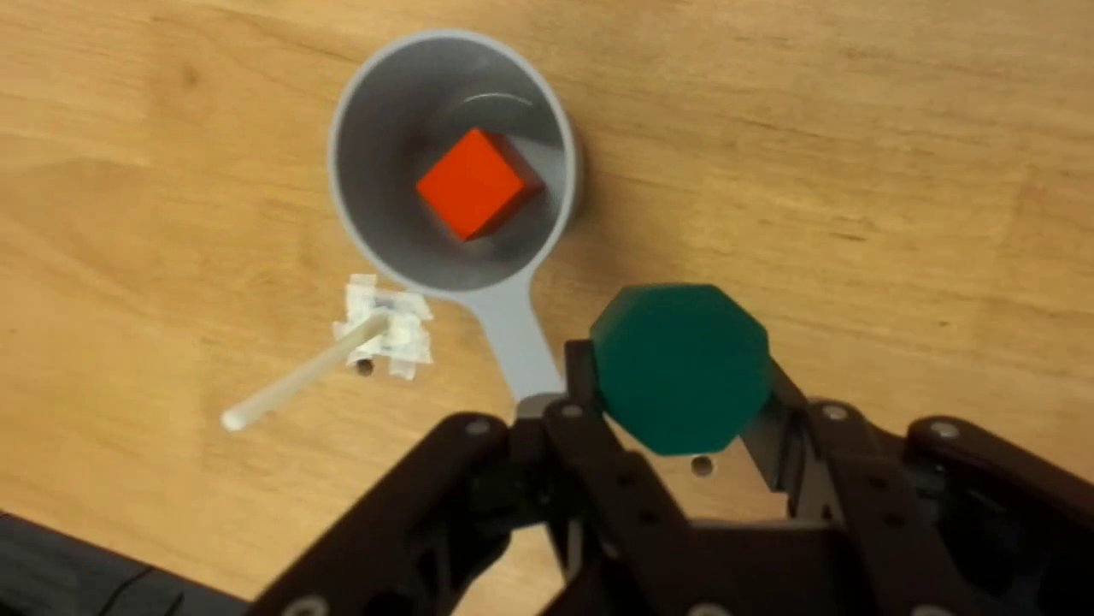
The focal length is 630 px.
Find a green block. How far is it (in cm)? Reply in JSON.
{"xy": [678, 340], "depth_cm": 14.7}
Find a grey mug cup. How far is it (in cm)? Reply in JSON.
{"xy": [446, 82], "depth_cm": 23.9}
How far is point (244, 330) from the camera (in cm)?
30.6
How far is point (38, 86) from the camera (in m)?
0.302
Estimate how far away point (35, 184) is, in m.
0.315
